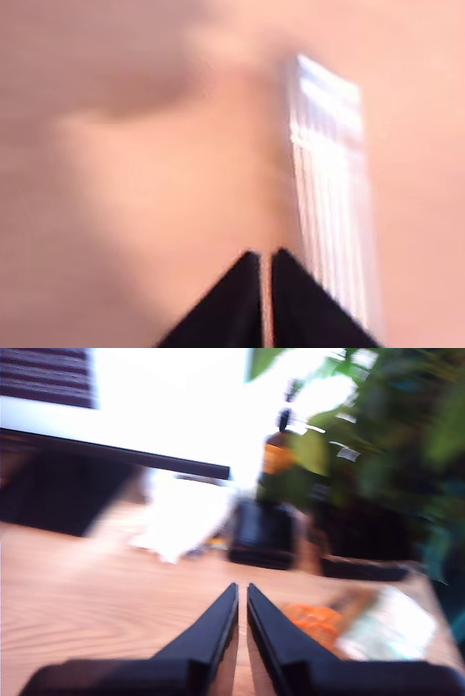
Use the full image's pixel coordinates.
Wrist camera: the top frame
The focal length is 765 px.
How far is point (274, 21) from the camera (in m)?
0.235
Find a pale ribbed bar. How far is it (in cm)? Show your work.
Position in the image: (330, 192)
Edge pixels: (291, 199), (371, 191)
Apparent size = √((371 - 291)² + (199 - 191)²) = 80 px
True size ≈ 2.7 cm
Distance from the camera = focal length × true size / apparent size = 765 × 2.7 / 80 = 25.8 cm
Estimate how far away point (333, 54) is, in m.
0.241
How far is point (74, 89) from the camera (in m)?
0.225
